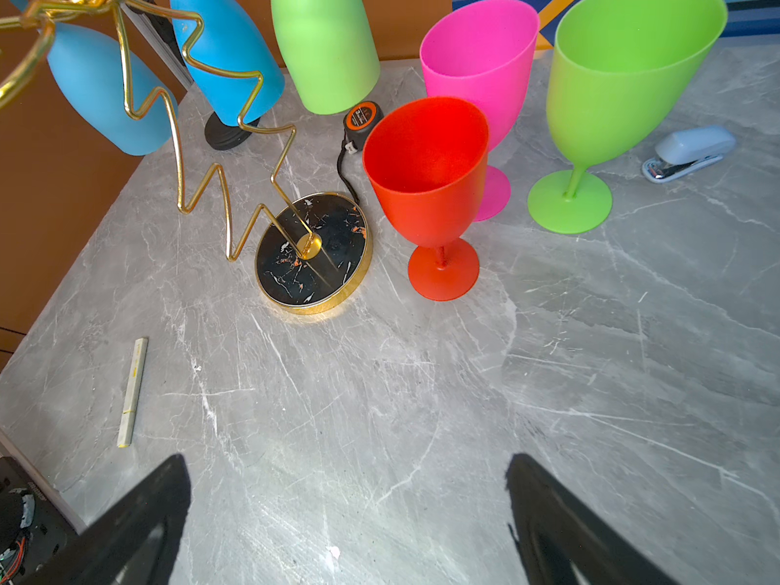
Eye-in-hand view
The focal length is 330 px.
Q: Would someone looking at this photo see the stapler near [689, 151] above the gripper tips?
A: yes
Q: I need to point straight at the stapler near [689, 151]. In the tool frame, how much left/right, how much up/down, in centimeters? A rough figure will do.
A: right: 30, up: 6
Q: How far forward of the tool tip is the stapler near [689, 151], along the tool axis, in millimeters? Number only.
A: 248
